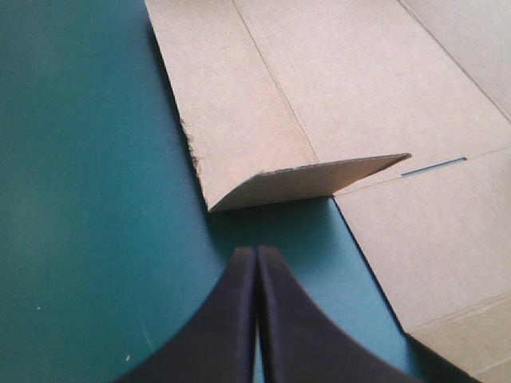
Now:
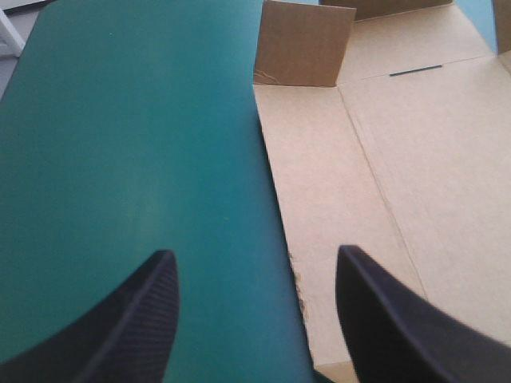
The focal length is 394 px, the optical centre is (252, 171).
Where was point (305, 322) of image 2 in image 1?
[198, 175]
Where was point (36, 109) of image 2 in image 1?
out of view
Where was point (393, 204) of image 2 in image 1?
[281, 81]
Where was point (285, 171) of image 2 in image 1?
[176, 53]
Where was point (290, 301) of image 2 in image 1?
[182, 160]
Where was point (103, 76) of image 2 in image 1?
out of view
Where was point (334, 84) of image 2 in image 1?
out of view
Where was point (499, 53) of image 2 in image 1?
out of view
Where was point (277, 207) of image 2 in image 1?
[168, 84]
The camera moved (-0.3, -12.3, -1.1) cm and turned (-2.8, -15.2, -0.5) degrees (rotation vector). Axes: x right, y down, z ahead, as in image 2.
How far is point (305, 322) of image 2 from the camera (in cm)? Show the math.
Match in image 1: (198, 175)
Lens distortion: small
Without the rotation = (198, 175) rotated by (2.8, 15.2, 0.5) degrees = (303, 156)
Shift in y = 156 - 322 = -166 px
Pixels from centre = 156 - 171 = -15 px
Depth = (focal length * move down - pixels from centre * move ahead) / shift = (394 * (-12.3) - (-15) * (-1.1)) / (-166) = (-4846.2 - 16.5) / (-166) = -4862.7 / (-166) = 29.3 cm
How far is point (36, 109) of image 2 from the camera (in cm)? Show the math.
Match in image 1: out of view, so can't triangulate
Depth: about 45.3 cm
